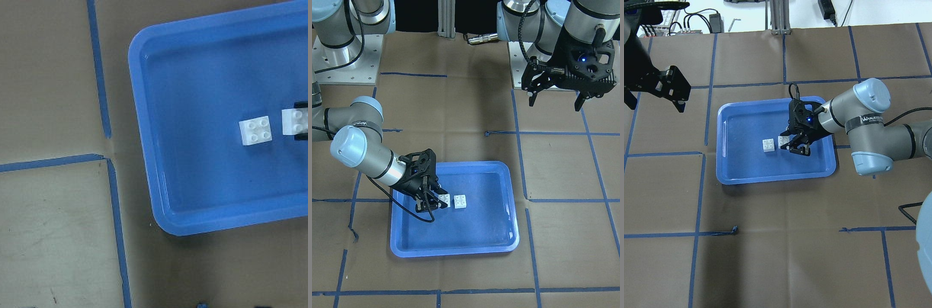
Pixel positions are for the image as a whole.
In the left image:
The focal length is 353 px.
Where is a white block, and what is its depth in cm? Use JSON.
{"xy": [298, 120], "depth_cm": 43.2}
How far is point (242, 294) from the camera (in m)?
0.497
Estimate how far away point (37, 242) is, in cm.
49.2
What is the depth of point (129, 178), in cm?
48.1
